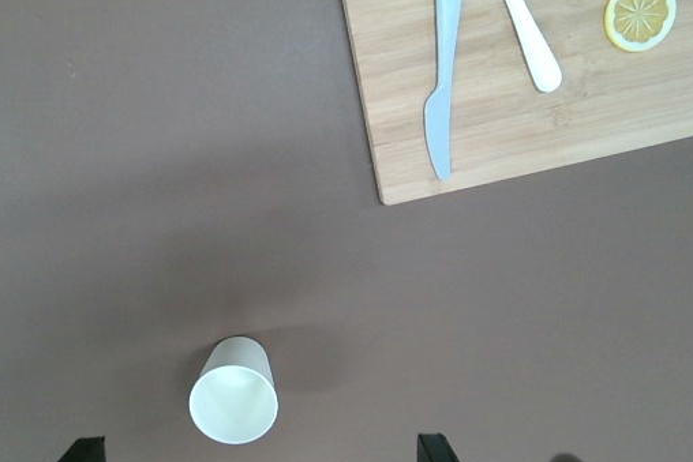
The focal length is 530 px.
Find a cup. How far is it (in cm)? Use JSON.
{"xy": [233, 399], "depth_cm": 49.5}
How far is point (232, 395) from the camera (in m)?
0.498
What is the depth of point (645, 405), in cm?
56.5
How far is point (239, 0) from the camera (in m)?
0.438
